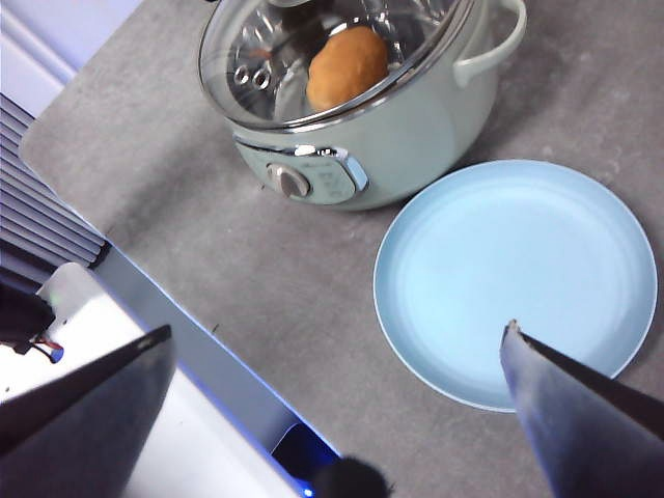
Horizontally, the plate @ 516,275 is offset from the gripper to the right.
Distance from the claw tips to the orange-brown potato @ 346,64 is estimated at twelve inches.
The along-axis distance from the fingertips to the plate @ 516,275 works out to nine inches.
